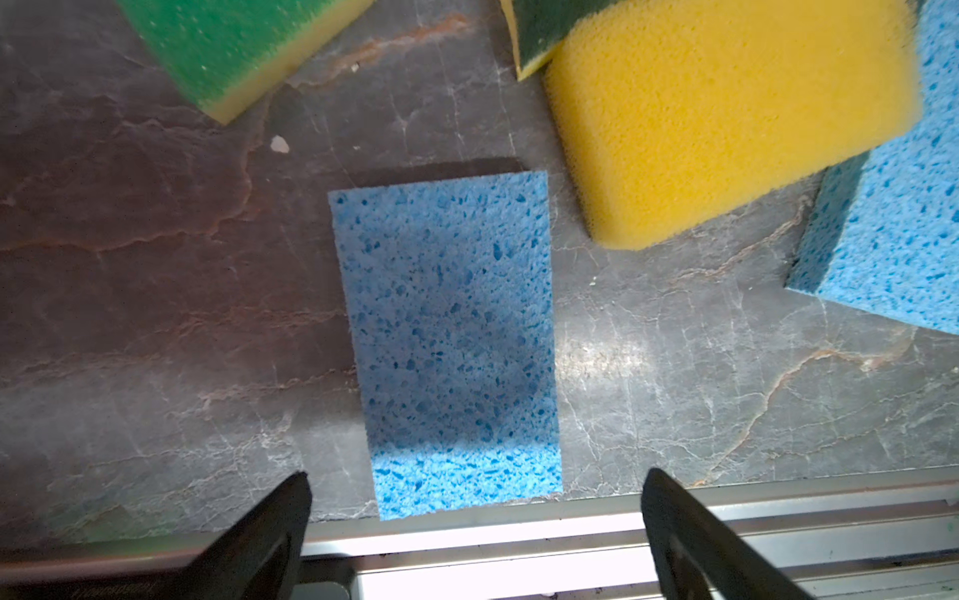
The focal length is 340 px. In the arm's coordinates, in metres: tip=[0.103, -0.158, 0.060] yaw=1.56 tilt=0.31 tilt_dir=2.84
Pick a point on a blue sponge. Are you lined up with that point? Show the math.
Blue sponge: pixel (450, 338)
Going straight down, the gripper lands at: (467, 417)
Offset right in the image ≈ -0.005 m
Offset up in the image ≈ 0.031 m
Image right, in the arm's axes = (cos(yaw), sin(yaw)) = (cos(1.56), sin(1.56)) = (0.011, 1.000)
Image up, in the arm's axes = (-sin(yaw), cos(yaw)) = (-1.000, 0.011)
Move = offset right × image right + offset up × image up = -0.005 × (0.011, 1.000) + 0.031 × (-1.000, 0.011) = (-0.031, -0.005) m
Target = tip + move = (0.103, -0.158) + (-0.031, -0.005) = (0.072, -0.163) m
Distance to move = √((-0.031)² + (-0.005)²) = 0.031 m
Lined up (within 0.02 m)? 0.031 ≥ 0.02, so no
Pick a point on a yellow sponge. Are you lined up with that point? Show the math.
Yellow sponge: pixel (727, 118)
Going straight down, the gripper lands at: (467, 417)
Offset right in the image ≈ 0.086 m
Offset up in the image ≈ 0.101 m
Image right, in the arm's axes = (cos(yaw), sin(yaw)) = (cos(1.56), sin(1.56)) = (0.011, 1.000)
Image up, in the arm's axes = (-sin(yaw), cos(yaw)) = (-1.000, 0.011)
Move = offset right × image right + offset up × image up = 0.086 × (0.011, 1.000) + 0.101 × (-1.000, 0.011) = (-0.100, 0.087) m
Target = tip + move = (0.103, -0.158) + (-0.100, 0.087) = (0.003, -0.071) m
Distance to move = √((-0.100)² + 0.087²) = 0.133 m
Lined up (within 0.02 m)? 0.133 ≥ 0.02, so no
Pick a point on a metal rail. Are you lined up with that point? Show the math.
Metal rail: pixel (519, 550)
Going straight down, the gripper lands at: (467, 417)
Offset right in the image ≈ 0.027 m
Offset up in the image ≈ -0.074 m
Image right, in the arm's axes = (cos(yaw), sin(yaw)) = (cos(1.56), sin(1.56)) = (0.011, 1.000)
Image up, in the arm's axes = (-sin(yaw), cos(yaw)) = (-1.000, 0.011)
Move = offset right × image right + offset up × image up = 0.027 × (0.011, 1.000) + (-0.074) × (-1.000, 0.011) = (0.074, 0.026) m
Target = tip + move = (0.103, -0.158) + (0.074, 0.026) = (0.177, -0.132) m
Distance to move = √(0.074² + 0.026²) = 0.078 m
Lined up (within 0.02 m)? 0.078 ≥ 0.02, so no
